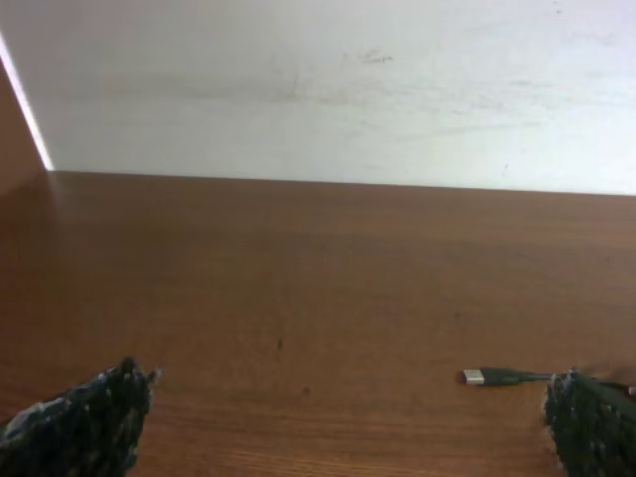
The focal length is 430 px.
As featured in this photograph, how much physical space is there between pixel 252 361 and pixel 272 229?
21.1cm

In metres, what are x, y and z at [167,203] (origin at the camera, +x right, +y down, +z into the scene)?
(-0.200, -0.047, 0.597)

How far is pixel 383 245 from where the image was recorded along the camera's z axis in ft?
1.574

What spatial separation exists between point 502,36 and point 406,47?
0.116m

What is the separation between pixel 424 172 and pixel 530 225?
168 mm

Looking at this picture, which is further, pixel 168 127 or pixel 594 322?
pixel 168 127

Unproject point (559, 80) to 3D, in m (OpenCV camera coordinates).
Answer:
(0.302, -0.198, 0.510)

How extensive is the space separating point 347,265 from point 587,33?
396mm

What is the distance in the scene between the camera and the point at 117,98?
24.89 inches

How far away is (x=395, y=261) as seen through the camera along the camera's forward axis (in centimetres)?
45.0

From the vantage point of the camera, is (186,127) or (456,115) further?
(186,127)

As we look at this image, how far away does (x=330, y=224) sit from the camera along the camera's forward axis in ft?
1.723

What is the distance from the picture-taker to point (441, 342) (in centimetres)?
34.5

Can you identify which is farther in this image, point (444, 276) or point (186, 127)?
point (186, 127)

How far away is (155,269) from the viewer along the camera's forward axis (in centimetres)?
45.9

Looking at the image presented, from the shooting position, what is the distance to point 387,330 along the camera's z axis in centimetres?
36.0

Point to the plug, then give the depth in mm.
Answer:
[485,378], 308 mm

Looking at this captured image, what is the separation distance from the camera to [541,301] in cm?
38.0
